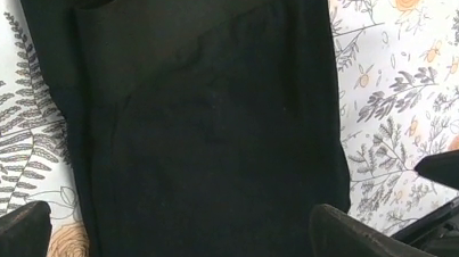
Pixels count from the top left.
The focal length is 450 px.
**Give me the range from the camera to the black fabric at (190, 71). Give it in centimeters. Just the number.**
22.2

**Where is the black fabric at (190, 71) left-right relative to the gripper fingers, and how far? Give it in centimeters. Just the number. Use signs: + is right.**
0.4

